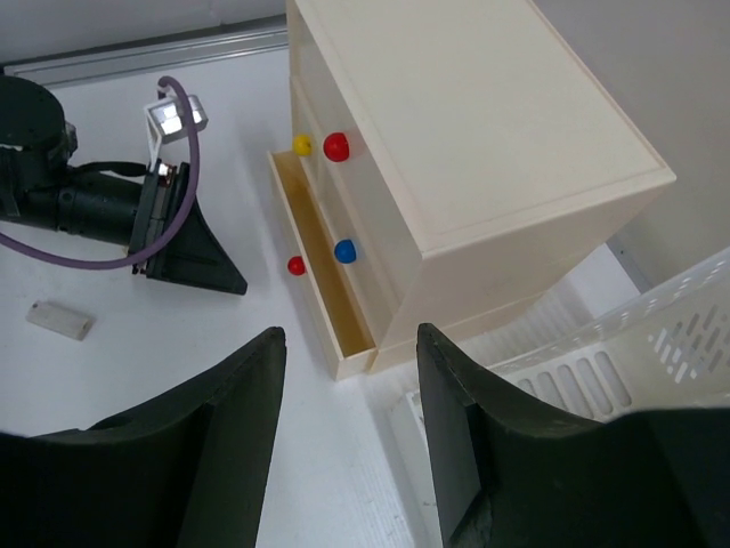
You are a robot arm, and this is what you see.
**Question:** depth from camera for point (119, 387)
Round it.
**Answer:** approximately 40 centimetres

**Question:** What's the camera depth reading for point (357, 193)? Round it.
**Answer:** approximately 30 centimetres

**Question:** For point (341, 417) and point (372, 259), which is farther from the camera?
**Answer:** point (341, 417)

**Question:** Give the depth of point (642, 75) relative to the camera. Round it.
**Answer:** approximately 46 centimetres

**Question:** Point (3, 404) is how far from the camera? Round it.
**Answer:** approximately 39 centimetres

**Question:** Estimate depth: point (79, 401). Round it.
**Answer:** approximately 39 centimetres

